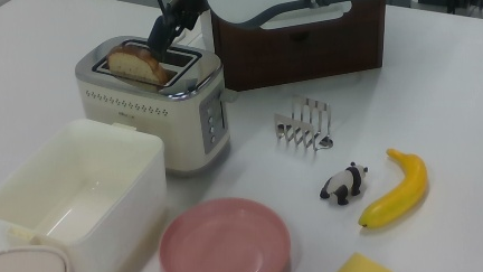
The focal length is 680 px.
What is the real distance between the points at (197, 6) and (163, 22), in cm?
5.4
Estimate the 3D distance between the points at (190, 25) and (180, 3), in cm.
14.1
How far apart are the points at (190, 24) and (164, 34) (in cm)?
13.6
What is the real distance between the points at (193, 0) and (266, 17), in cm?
19.3
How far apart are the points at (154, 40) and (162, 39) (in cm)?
2.7
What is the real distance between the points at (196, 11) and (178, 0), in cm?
3.1
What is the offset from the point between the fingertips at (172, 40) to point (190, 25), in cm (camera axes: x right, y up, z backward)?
2.8, 2.7, -2.1
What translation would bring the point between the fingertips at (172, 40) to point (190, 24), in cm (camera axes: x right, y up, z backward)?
2.8, 2.8, -1.9
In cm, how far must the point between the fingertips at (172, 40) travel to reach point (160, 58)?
5.1
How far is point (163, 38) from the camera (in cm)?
99.2
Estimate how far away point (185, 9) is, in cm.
98.4
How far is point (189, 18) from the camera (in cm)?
101.6
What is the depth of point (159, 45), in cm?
101.3
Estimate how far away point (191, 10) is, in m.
0.985
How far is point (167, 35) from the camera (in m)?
0.985
